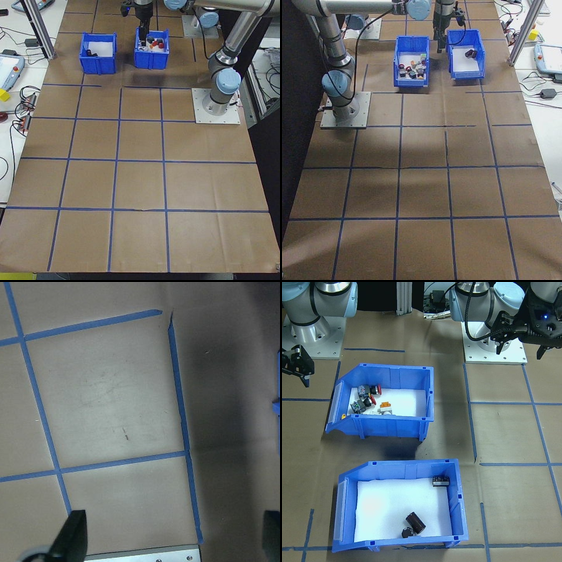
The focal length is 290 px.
Q1. please estimate depth for the spot at pixel <75, 437>
Use cm. A rough figure will do. Return JSON.
A1. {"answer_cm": 52}

Q2. Taking 30 cm as the threshold, is the spot at pixel <29, 360> beyond it from the camera? Return JSON.
A2. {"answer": true}

Q3. Find the real distance, not the image one, between the spot at pixel <136, 536> and the spot at pixel <29, 360>. Use cm. A rough figure will do. Return JSON.
A3. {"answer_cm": 38}

Q4. Determine whether the spot at pixel <136, 536> is positioned at a distance of less than 100 cm from the camera. Return JSON.
A4. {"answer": true}

Q5. What's the camera's distance to the spot at pixel <102, 296>? Use cm. A rough figure will do. Return JSON.
A5. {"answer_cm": 45}

Q6. So how far away from us is the spot at pixel <15, 370> in this picture? Use cm. A rough figure will do. Return JSON.
A6. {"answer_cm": 49}

Q7. Need depth of the spot at pixel <201, 298> from the camera. Use cm. A rough figure will do. Return JSON.
A7. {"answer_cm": 44}

Q8. I need the actual distance from the spot at pixel <201, 298> to the spot at pixel <28, 285>, not the on-screen one. Use cm. A rough figure will do. Return JSON.
A8. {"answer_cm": 27}

